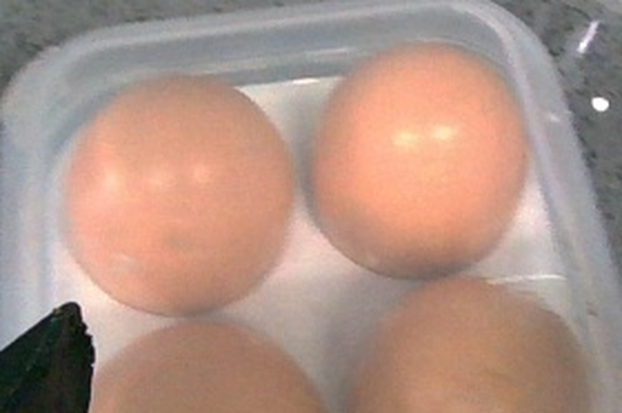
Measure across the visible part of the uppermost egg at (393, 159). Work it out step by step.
True size ~ 3.8 cm
Edge pixels: (314, 159), (527, 159)
Size in pixels = 527 - 314 = 213 px
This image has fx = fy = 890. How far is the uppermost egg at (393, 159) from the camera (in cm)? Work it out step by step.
Depth = focal length * true size / size in pixels = 890 * 3.8 / 213 = 15.9 cm
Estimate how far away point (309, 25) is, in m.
0.154
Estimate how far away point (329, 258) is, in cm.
16.4
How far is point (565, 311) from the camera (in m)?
0.151
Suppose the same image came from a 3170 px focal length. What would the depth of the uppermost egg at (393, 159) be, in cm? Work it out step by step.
Depth = focal length * true size / size in pixels = 3170 * 3.8 / 213 = 56.6 cm
